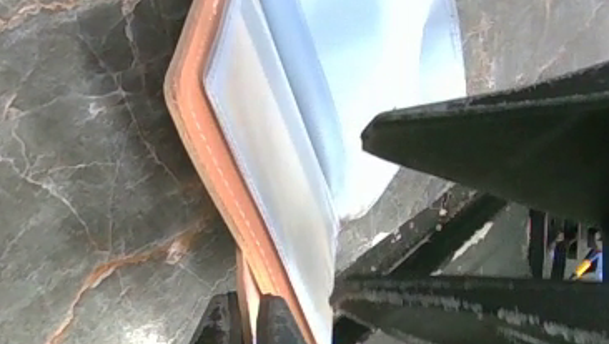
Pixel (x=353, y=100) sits 23.0 centimeters from the camera.
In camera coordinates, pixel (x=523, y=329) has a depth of 15.4 centimeters.
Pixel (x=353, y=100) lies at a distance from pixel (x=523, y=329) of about 9.9 centimeters.
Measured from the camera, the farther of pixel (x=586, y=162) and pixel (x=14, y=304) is pixel (x=586, y=162).
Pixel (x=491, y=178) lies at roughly 19.8 centimeters from the camera.
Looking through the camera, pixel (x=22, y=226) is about 15.4 centimeters away.
